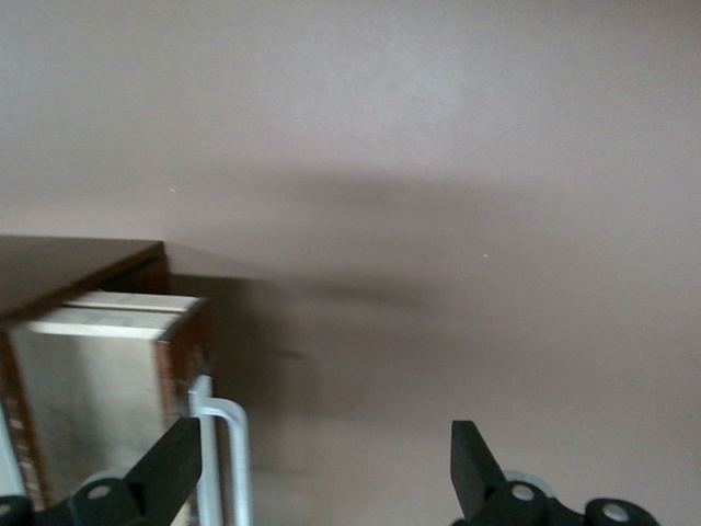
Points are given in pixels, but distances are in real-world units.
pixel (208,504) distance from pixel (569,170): 17.3 inches
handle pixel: (240,460)
